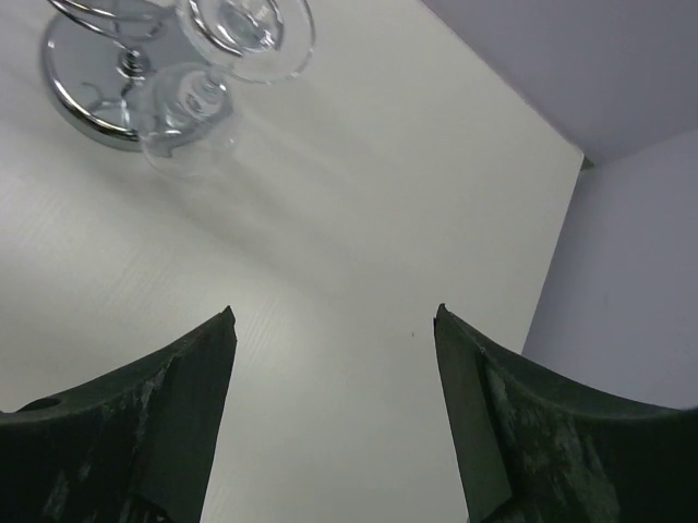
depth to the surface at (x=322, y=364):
44 centimeters
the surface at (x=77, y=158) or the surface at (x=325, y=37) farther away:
the surface at (x=325, y=37)
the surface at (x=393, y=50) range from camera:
54 centimeters
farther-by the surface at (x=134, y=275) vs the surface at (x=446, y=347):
25 centimeters
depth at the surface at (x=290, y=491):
41 centimeters
